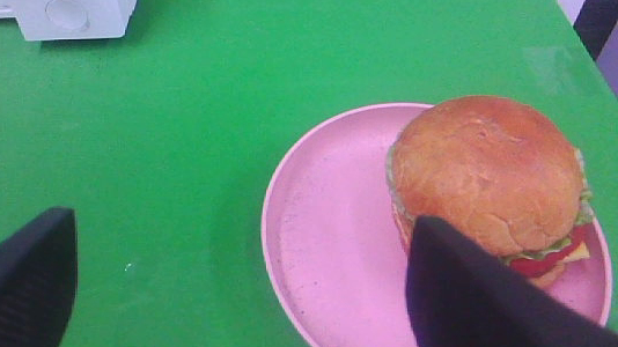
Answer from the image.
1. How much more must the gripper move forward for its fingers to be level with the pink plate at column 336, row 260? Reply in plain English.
Around 20 cm to go.
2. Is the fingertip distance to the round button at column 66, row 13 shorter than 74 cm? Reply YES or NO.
YES
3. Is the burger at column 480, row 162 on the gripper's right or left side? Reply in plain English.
Right for the burger at column 480, row 162.
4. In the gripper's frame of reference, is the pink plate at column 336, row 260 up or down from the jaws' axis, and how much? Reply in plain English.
It's 15 cm down.
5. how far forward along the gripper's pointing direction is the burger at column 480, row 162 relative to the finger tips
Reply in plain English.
17 cm or so.
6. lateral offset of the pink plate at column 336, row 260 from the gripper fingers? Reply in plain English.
6 cm right to line up with the pink plate at column 336, row 260.
